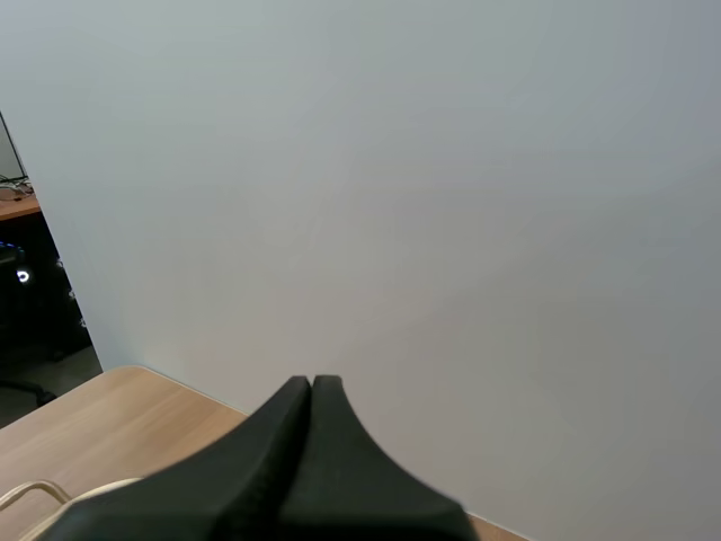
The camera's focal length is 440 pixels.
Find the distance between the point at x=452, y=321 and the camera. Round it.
Around 32 centimetres.
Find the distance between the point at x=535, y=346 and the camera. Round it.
Around 29 centimetres.
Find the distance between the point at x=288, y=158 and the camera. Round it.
Around 34 centimetres.
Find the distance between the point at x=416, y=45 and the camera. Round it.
Around 26 centimetres.
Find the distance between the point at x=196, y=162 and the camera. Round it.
Around 40 centimetres.
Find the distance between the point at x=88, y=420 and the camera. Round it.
Around 55 centimetres.
